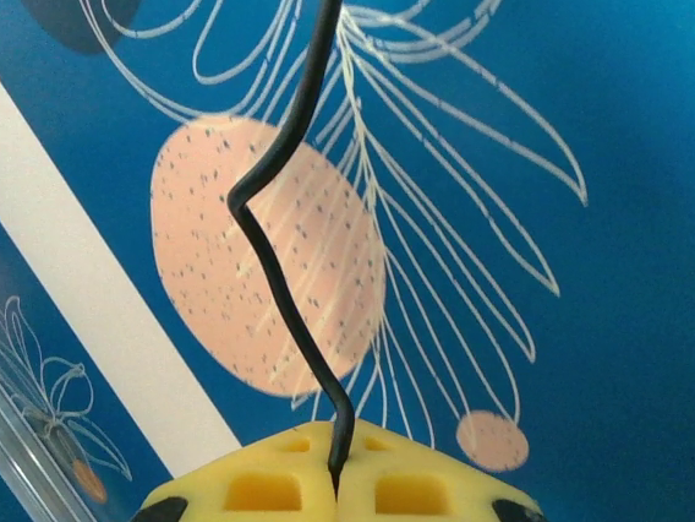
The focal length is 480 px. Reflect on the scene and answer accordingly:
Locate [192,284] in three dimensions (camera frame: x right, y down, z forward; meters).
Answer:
(-0.100, 0.016, 0.308)

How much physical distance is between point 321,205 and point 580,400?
0.146 meters

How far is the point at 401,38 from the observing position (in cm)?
19.0

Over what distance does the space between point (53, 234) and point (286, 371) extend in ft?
0.750

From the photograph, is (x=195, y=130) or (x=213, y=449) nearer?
(x=195, y=130)

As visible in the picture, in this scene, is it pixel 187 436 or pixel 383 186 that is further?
pixel 187 436

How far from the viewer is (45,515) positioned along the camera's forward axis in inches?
22.15

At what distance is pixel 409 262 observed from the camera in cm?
22.4

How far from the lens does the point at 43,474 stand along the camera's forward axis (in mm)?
564

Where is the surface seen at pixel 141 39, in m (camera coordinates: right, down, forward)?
(-0.111, -0.118, 0.256)

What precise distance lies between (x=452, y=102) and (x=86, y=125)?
239 millimetres

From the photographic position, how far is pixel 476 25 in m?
0.176

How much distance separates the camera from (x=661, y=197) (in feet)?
0.549

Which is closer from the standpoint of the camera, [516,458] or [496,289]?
[496,289]

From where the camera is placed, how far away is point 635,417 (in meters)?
0.198

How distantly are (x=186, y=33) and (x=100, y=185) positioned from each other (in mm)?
132

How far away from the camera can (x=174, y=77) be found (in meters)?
0.253

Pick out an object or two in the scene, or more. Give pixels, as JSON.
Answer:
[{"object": "single black cable", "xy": [274, 286]}]
